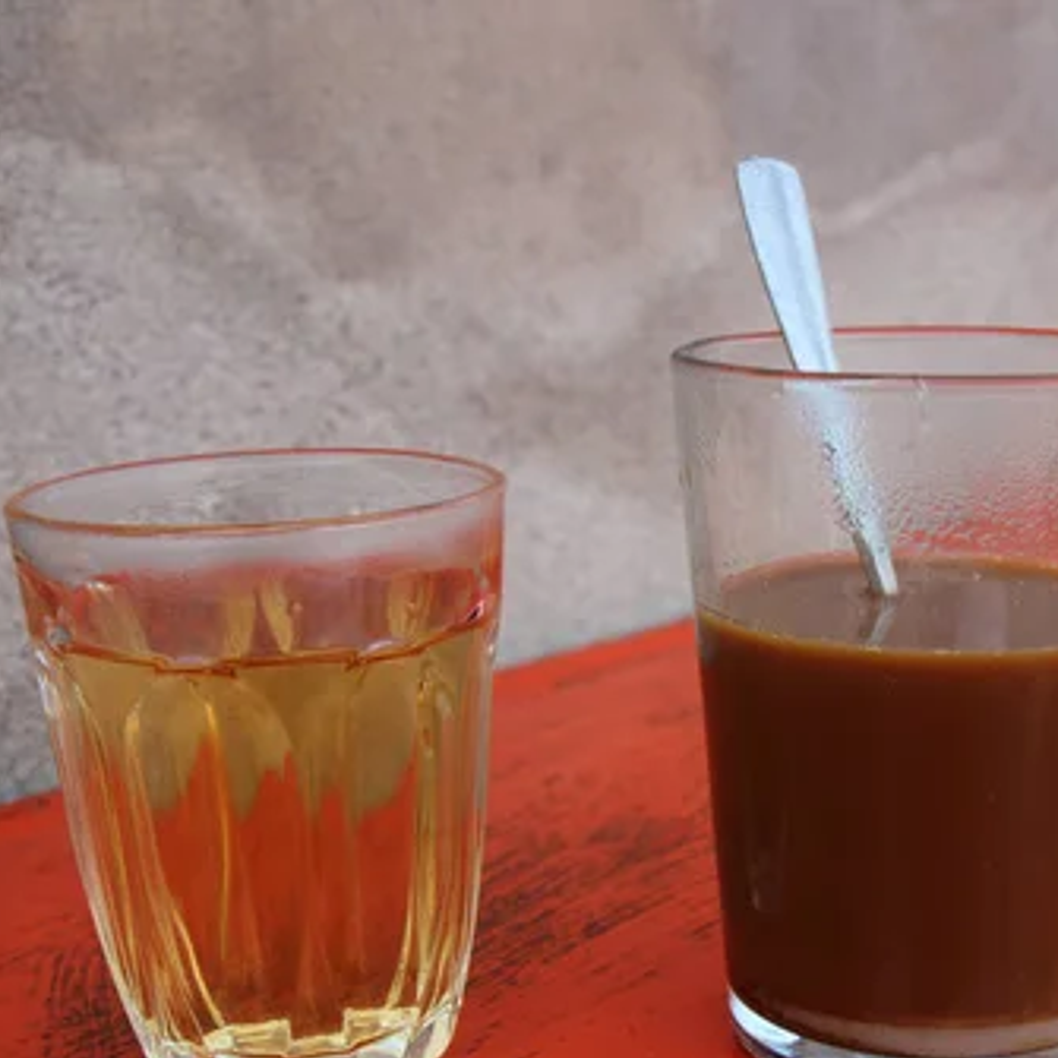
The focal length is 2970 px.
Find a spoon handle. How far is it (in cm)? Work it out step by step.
Pixel: (813, 345)
Edge pixels: (759, 159), (885, 595)
Apparent size = √((885 - 759)² + (595 - 159)²) = 454 px
Physical size ≈ 6.8 cm
Distance = focal length × physical size / apparent size = 2970 × 6.8 / 454 = 44.5 cm
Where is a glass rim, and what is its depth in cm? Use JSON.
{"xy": [1018, 333], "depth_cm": 47.3}
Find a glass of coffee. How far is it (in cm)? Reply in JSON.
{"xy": [942, 696], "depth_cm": 41.6}
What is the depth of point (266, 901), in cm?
42.8
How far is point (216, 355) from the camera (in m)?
0.596
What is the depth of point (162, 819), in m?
0.428
